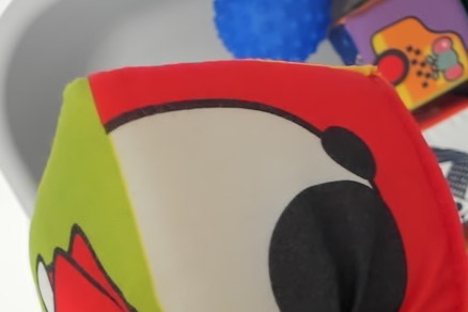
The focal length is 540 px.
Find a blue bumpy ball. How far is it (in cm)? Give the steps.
Location: (273, 11)
Endpoints: (215, 14), (330, 14)
Apparent size = 330 - 215 = 115 px
Physical size ≈ 8.8 cm
Distance = focal length · physical size / apparent size = 540 · 8.8 / 115 = 41.3 cm
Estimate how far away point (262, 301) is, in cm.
9.9
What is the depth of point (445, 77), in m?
0.382
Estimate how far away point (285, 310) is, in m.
0.099
